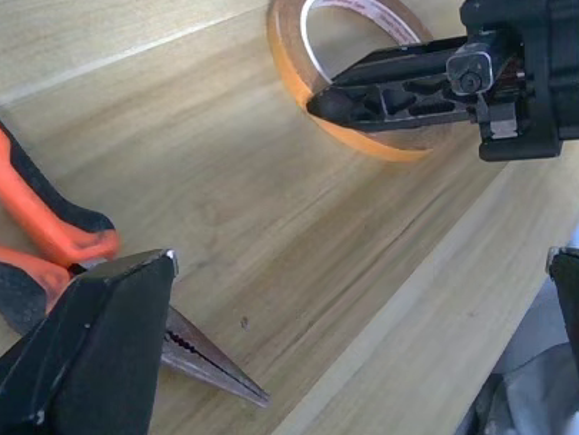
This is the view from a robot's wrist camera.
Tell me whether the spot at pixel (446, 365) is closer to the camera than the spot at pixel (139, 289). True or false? False
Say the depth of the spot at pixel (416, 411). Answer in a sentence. Looking through the camera, the spot at pixel (416, 411) is about 0.210 m away.
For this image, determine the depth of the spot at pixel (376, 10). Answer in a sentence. In camera coordinates, the spot at pixel (376, 10) has a depth of 0.306 m.
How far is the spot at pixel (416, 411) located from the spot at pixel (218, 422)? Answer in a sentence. The distance of the spot at pixel (416, 411) from the spot at pixel (218, 422) is about 0.079 m.
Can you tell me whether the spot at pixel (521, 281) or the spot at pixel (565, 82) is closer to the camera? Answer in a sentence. Out of the spot at pixel (521, 281) and the spot at pixel (565, 82), closest to the camera is the spot at pixel (565, 82).
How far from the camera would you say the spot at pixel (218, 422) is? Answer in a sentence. The distance between the lens and the spot at pixel (218, 422) is 0.175 m.
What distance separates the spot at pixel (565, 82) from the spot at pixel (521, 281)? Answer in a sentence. A string stretched from the spot at pixel (565, 82) to the spot at pixel (521, 281) would measure 0.124 m.
